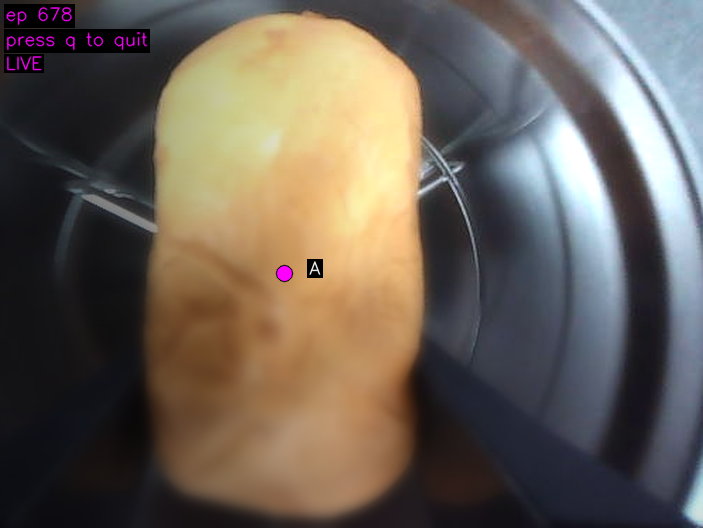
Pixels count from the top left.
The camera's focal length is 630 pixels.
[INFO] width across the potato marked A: 1.8 inches.
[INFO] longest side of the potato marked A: 3.1 inches.
